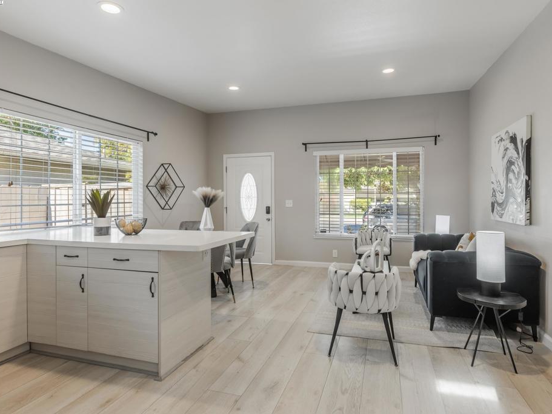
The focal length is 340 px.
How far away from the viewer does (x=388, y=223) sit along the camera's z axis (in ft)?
18.0

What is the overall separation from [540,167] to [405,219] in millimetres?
2615

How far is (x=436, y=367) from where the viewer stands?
237 centimetres

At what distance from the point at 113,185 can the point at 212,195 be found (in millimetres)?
1707

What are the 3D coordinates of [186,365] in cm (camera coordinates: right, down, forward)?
(-63, 113, 245)

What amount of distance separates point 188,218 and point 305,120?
2.63 meters

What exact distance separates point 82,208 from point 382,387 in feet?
12.2

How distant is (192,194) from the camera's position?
19.8 feet

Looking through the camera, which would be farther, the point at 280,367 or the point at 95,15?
the point at 95,15

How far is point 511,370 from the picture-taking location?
2.31 m

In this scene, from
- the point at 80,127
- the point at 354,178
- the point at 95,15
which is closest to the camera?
the point at 95,15

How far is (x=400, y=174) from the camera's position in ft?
17.8

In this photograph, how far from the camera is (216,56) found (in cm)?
382

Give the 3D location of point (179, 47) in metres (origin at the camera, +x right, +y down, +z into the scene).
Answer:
(-1.01, -1.66, 3.59)

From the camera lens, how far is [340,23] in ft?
10.1

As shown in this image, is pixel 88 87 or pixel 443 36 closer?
pixel 443 36

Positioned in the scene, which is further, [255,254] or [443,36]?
[255,254]

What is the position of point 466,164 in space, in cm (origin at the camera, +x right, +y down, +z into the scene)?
(288, -64, 509)

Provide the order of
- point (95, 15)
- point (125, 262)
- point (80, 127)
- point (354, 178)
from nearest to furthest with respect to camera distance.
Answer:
point (125, 262) < point (95, 15) < point (80, 127) < point (354, 178)

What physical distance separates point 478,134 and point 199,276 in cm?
414

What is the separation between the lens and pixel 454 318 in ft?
10.9

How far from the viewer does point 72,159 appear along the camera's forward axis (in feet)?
13.1

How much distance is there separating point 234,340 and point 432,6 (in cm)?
322
